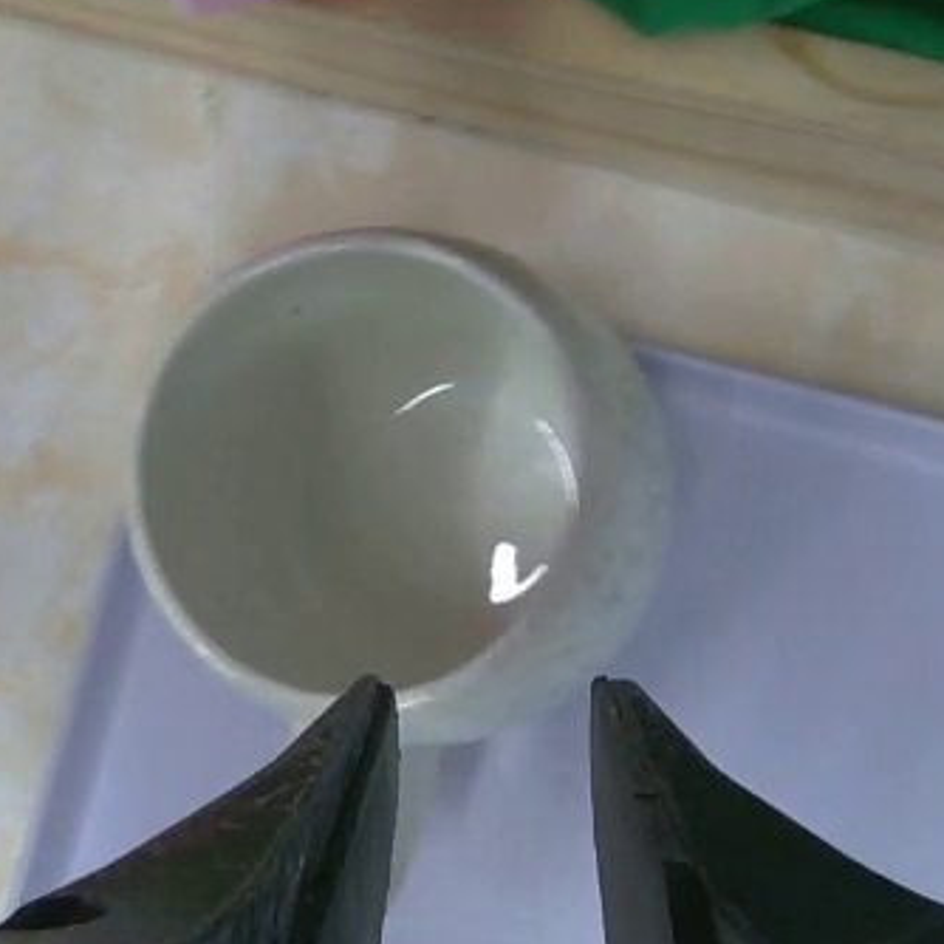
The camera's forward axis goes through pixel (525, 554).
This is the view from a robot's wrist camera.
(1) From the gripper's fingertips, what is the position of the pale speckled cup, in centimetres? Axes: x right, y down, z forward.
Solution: (-2.7, -3.8, 7.1)
